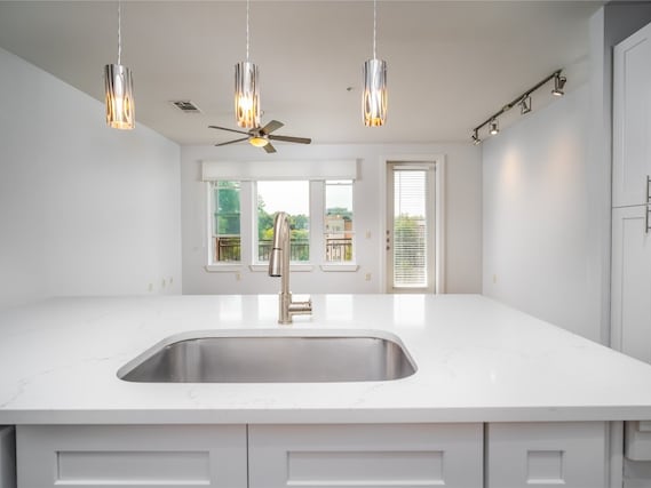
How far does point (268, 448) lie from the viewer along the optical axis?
673 mm

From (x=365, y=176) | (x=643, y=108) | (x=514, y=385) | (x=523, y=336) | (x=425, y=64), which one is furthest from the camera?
(x=365, y=176)

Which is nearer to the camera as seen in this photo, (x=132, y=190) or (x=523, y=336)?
(x=523, y=336)

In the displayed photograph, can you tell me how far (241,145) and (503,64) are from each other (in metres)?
3.64

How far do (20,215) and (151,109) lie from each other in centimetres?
172

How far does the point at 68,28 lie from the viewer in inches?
89.2

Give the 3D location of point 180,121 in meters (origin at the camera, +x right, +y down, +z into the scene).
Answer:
(-1.69, -1.42, 4.22)

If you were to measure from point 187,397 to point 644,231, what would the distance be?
7.13 ft

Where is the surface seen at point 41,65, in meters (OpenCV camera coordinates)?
(-2.13, -1.34, 2.74)

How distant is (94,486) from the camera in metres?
0.67

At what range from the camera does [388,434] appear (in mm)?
668

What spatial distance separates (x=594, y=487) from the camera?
67 cm

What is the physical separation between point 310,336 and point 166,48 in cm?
238

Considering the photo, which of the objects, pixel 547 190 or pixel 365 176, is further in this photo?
pixel 365 176

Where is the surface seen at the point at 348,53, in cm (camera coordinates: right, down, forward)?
(16, -135, 255)

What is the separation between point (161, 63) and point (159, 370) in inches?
99.1

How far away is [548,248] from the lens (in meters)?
3.68

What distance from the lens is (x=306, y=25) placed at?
7.31 ft

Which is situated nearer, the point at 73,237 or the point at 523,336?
the point at 523,336

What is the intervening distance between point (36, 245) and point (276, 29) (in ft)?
7.58

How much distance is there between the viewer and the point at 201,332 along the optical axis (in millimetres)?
1172

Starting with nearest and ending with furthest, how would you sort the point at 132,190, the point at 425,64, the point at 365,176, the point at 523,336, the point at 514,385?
the point at 514,385 < the point at 523,336 < the point at 425,64 < the point at 132,190 < the point at 365,176

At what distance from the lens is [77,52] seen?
2.56 m
